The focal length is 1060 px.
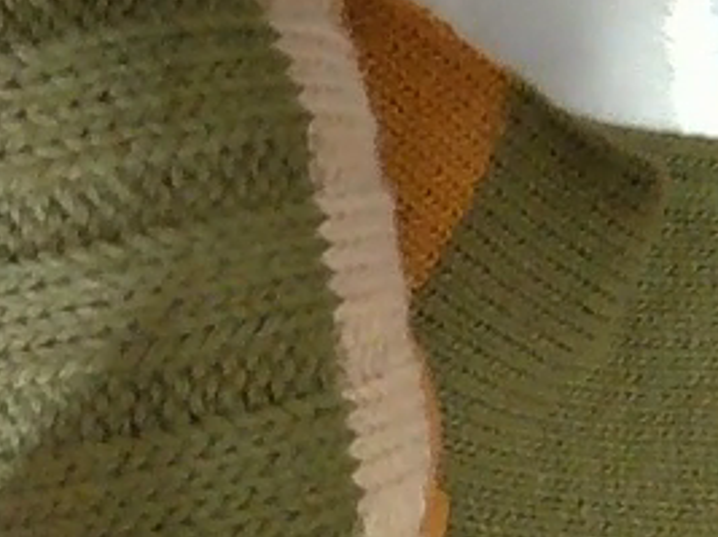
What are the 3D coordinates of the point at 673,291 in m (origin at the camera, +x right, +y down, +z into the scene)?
(0.032, 0.002, 0.113)

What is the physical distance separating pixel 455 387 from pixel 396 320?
0.126 feet

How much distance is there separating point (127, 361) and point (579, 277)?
2.46 inches

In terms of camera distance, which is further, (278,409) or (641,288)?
(641,288)

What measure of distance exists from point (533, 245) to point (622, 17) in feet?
0.117

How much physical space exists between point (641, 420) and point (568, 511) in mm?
12

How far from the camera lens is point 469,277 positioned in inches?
4.07

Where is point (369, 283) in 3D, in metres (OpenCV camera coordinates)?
(0.000, 0.001, 0.064)

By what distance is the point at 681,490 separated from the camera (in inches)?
4.29

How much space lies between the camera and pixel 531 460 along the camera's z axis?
10.5cm

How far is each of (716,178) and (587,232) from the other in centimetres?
2.2

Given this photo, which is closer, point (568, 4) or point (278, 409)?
point (278, 409)

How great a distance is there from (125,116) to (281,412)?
0.72 inches

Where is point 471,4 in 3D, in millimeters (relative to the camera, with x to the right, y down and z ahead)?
(13, -30, 123)

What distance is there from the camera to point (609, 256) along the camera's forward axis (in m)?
0.111

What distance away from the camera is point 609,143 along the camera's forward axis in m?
0.120

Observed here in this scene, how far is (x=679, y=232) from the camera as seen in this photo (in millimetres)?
117

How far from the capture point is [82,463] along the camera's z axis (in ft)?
0.186

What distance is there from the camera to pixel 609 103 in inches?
4.92

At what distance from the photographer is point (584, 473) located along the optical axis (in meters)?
0.107

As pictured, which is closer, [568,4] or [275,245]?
[275,245]
